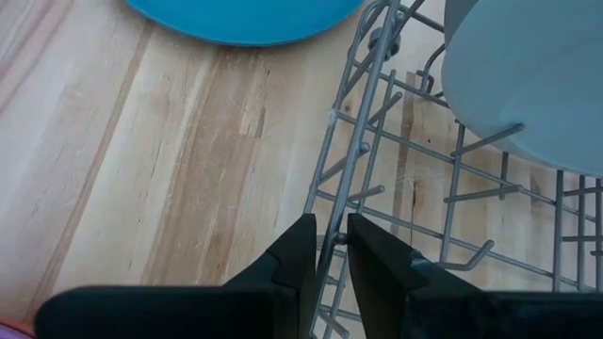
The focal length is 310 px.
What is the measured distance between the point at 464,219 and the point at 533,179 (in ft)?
0.28

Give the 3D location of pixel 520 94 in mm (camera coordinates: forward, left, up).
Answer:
(150, -109, 39)

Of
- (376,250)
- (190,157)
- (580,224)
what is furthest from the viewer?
(580,224)

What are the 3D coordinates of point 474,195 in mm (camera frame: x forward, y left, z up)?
(241, -137, -19)

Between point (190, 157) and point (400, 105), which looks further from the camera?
point (400, 105)

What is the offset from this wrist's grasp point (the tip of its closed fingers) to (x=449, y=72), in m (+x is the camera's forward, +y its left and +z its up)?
(0.050, -0.067, 0.071)

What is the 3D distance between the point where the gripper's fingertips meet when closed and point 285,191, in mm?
126

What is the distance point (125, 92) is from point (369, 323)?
23.5cm

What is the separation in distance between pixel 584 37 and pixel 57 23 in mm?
329

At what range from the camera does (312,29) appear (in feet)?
0.84

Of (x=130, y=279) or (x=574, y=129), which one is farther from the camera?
(x=130, y=279)

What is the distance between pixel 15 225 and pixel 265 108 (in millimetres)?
186

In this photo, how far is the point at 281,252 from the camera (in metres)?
0.07

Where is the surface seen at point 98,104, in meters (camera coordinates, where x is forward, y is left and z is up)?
(0.224, 0.152, 0.050)

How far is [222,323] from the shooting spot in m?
0.04

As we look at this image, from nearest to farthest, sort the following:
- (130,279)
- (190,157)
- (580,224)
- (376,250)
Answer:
(376,250)
(130,279)
(190,157)
(580,224)

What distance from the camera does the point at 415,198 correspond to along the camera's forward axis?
25.0 centimetres

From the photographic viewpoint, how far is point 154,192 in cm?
21.6

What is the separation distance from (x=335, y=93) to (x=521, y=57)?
145mm

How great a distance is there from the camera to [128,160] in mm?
218

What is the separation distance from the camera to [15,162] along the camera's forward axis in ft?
0.67

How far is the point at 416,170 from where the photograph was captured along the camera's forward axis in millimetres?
257

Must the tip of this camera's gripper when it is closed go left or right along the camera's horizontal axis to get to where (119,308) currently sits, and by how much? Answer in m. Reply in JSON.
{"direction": "left", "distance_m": 0.032}

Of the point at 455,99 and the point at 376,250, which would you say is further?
the point at 455,99

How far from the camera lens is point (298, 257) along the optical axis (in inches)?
2.78

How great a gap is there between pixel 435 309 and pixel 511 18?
130 mm

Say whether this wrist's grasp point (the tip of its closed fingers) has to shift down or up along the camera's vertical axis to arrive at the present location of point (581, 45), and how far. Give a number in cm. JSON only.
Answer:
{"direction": "up", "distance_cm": 6.9}
